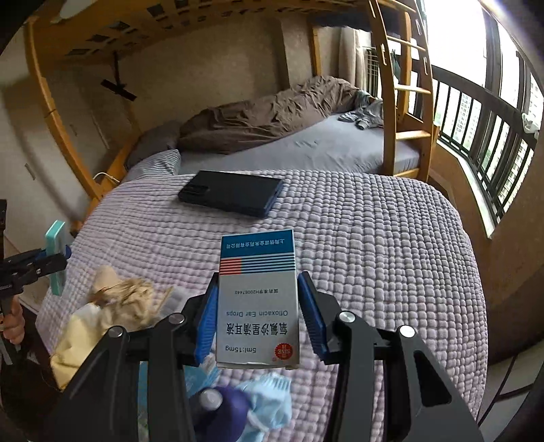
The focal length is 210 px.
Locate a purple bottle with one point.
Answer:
[224, 411]

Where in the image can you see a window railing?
(493,143)

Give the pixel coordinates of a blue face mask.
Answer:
[269, 398]

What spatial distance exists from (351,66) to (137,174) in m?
2.23

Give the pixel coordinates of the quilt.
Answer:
[374,255]

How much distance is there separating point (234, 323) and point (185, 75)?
7.596ft

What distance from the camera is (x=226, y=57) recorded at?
1.60 meters

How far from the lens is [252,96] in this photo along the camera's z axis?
2006 mm

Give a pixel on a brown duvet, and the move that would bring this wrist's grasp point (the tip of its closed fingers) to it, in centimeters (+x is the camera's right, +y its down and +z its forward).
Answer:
(265, 116), offset (3.4, -91.5, 135.8)

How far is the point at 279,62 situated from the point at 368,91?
104.1 cm

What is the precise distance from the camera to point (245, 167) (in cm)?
117.8

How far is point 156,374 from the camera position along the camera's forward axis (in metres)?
0.05

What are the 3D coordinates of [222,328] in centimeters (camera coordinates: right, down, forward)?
(-1.9, 4.9, 9.6)

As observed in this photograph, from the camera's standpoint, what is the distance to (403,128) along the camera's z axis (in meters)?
1.11

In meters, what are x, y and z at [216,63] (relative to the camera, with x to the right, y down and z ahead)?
(-0.449, -1.672, 1.623)

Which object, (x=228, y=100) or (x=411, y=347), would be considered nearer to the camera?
(x=411, y=347)

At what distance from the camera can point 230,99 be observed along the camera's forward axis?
195.6cm

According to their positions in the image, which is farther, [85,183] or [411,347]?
[85,183]

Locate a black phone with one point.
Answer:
(231,192)

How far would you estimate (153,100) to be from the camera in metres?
1.67

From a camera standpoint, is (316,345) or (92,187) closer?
(316,345)

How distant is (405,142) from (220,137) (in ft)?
4.26

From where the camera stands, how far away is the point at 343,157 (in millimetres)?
1106
